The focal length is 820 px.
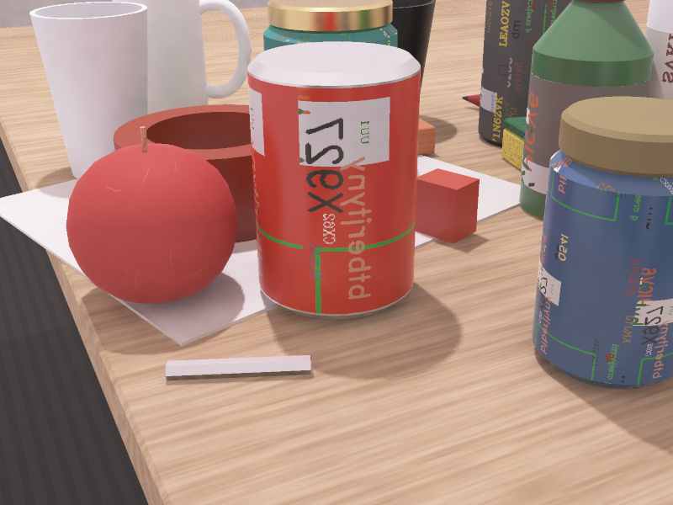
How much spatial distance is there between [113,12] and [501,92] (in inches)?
10.64

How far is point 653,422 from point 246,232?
230 millimetres

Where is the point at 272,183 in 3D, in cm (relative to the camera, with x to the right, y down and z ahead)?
(-2.7, -2.9, 34.5)

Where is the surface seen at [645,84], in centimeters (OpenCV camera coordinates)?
(16.5, -9.0, 43.5)

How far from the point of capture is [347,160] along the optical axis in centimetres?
32.9

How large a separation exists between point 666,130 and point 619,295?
0.06 meters

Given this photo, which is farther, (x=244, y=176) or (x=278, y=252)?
(x=244, y=176)

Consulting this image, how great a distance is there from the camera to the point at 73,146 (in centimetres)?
52.4

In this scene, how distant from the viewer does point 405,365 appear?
1.091 ft

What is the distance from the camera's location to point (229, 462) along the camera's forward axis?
0.915 ft

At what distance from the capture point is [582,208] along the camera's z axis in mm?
289

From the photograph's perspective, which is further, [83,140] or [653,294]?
[83,140]

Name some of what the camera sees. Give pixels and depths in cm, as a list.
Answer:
- can (335, 175): 33.1 cm
- block (447, 204): 43.2 cm
- cup (93, 71): 49.5 cm

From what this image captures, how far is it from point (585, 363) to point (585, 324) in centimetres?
1.6

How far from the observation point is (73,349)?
158.2 cm

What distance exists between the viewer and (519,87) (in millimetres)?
567

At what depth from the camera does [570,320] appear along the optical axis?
308mm

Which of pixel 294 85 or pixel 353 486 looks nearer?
pixel 353 486
